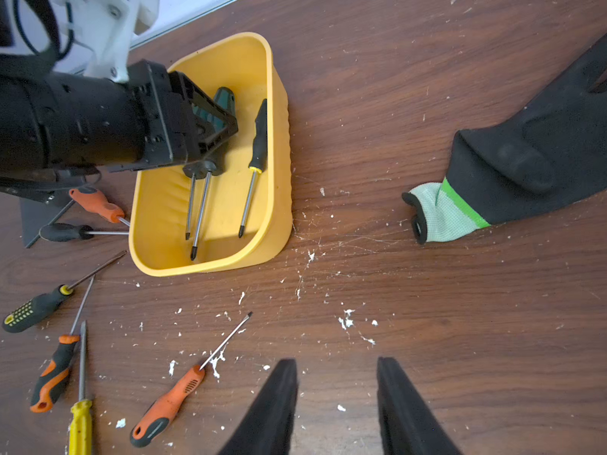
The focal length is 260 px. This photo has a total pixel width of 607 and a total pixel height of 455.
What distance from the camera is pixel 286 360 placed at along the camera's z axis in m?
0.089

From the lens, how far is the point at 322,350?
23.8 centimetres

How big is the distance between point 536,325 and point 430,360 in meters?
0.083

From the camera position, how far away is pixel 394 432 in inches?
2.74

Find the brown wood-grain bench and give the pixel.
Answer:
[462, 315]

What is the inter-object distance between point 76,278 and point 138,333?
162 mm

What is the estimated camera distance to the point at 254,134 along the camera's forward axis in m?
0.340

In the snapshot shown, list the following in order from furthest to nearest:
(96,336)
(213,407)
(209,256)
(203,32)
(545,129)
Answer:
(203,32) > (96,336) > (209,256) > (213,407) > (545,129)

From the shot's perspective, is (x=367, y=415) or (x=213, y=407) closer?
(x=367, y=415)

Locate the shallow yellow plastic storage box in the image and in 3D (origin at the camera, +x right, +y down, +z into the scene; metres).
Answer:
[280,189], at (-0.020, -0.034, 0.249)

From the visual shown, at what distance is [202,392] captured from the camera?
27.6 cm

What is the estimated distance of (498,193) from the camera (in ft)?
0.658

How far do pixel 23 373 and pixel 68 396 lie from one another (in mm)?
107

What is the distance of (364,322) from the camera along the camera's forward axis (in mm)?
230

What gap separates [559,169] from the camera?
186 mm

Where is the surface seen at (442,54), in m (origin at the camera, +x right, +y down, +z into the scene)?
(0.155, -0.180, 0.272)

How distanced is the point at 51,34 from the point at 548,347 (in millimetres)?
373

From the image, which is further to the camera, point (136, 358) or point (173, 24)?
point (173, 24)

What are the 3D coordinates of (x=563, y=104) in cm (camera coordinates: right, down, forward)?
(21.7, -9.7, 19.4)
